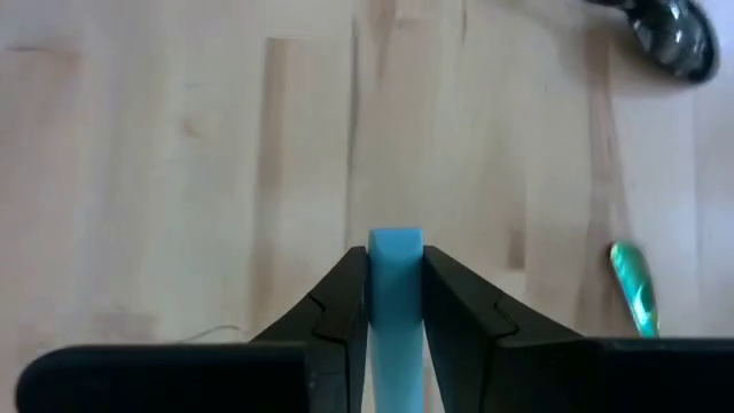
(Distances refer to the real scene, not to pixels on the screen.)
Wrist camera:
Question: Distance, pixel (246, 226) to pixel (189, 154)? Roughly is fine.
Answer: 4 cm

Question: Tell me if pixel (227, 113) is nearer to the camera than 45 cm.
Answer: yes

Question: What's the as-the-crow-flies distance from pixel (227, 113) to pixel (87, 280)? Roughly is fine.
Answer: 10 cm

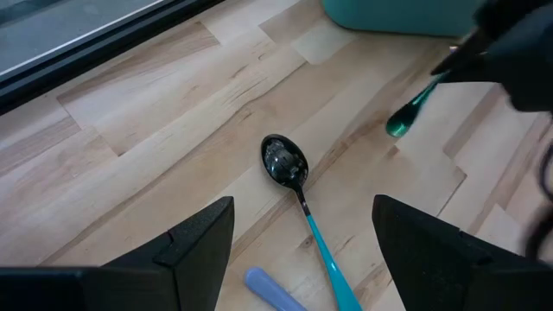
Question: Distance, pixel (228, 107) to pixel (495, 257)? Roughly is fine.
Answer: 27 cm

Question: Tell me if pixel (495, 257) is nearer to the camera than 4 cm.
Answer: no

Question: What's the as-the-crow-flies distance from pixel (518, 98) to pixel (76, 15)? Roughly is fine.
Answer: 39 cm

